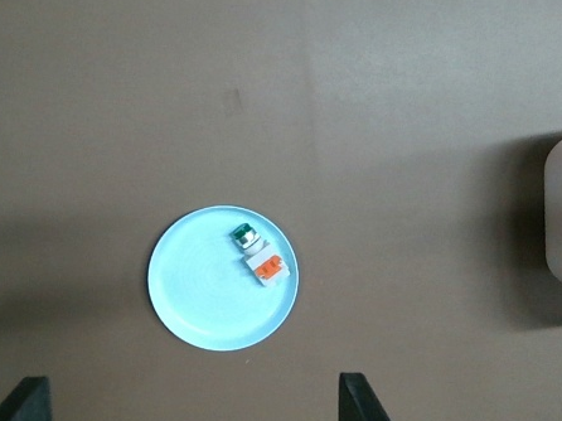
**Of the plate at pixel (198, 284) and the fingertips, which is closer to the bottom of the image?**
The fingertips.

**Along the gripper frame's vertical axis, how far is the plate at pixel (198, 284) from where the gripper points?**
Down: 8.1 centimetres.

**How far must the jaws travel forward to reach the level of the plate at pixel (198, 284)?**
Roughly 44.1 centimetres.

